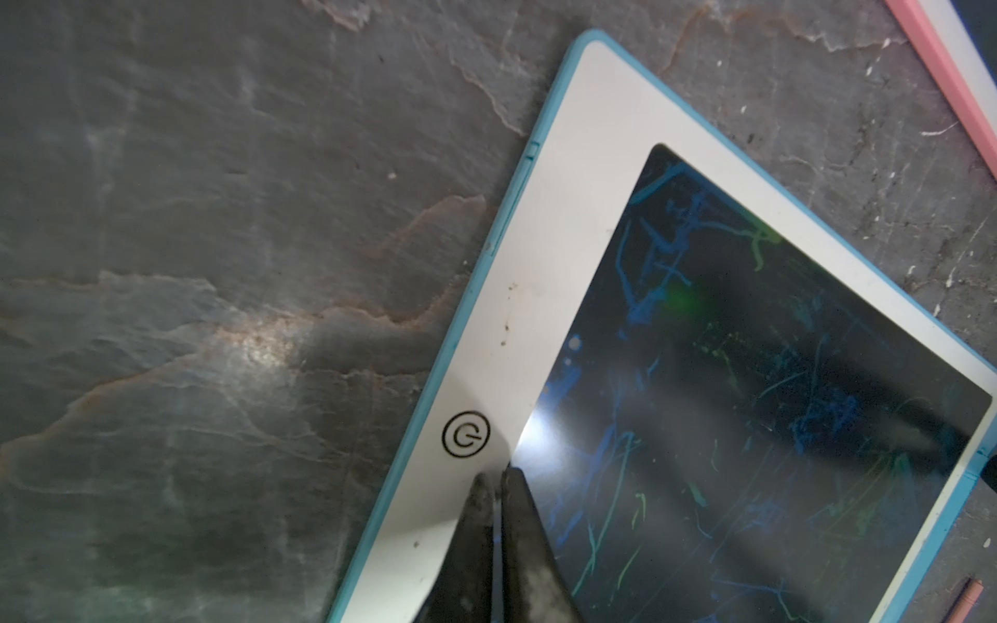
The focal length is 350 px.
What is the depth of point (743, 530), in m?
0.13
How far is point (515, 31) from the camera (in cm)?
7.8
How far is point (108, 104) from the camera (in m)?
0.06
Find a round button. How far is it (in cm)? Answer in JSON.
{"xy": [469, 429], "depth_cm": 9.1}
